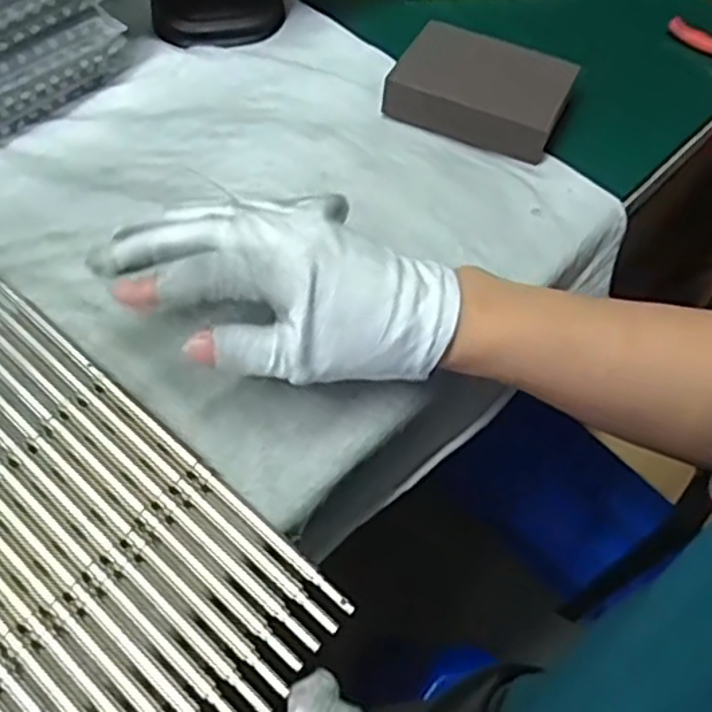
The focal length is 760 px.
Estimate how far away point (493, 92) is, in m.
0.445
